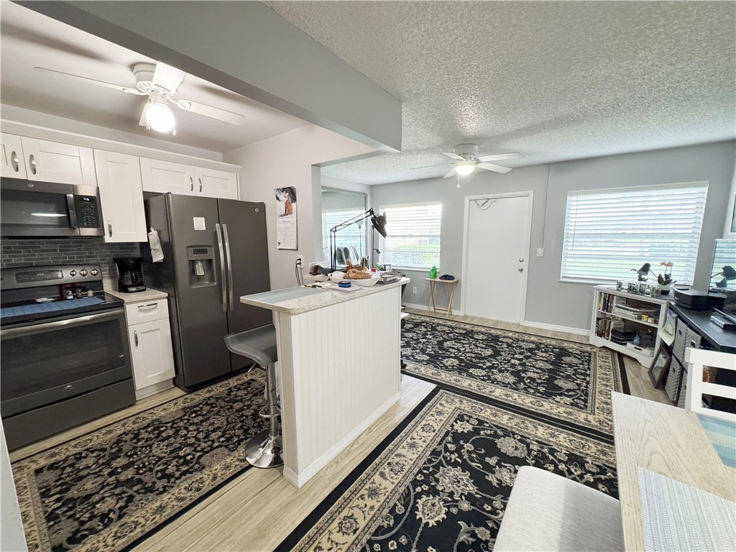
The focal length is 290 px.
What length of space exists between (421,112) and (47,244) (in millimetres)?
3205

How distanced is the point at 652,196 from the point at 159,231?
5.27 meters

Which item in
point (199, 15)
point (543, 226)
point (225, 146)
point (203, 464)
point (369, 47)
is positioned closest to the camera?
point (199, 15)

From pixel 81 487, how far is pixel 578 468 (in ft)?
9.48

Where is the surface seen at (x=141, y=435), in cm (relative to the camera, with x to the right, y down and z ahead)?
(-159, 112, 201)

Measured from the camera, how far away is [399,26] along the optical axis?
1.32 metres

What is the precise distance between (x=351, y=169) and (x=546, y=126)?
2471 millimetres

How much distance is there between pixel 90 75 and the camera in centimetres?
177

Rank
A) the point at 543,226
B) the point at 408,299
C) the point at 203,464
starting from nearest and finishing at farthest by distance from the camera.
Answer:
the point at 203,464
the point at 543,226
the point at 408,299

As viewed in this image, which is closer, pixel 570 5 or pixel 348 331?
pixel 570 5

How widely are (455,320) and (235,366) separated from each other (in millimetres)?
3293

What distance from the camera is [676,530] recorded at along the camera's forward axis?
62cm

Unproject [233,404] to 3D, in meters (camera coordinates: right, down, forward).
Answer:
(-1.12, 1.07, 2.38)

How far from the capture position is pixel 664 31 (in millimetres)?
1329

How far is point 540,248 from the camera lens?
414 cm

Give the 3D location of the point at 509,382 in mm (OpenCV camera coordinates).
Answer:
(1346, 1011, 2732)

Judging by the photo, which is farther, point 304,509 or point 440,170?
point 440,170

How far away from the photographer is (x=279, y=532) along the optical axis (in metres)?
1.37

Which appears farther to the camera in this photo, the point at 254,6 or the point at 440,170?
the point at 440,170

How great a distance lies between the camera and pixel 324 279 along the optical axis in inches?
87.1

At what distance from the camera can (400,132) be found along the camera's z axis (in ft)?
7.15

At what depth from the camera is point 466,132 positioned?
2770 millimetres

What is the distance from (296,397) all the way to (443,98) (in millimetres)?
2179
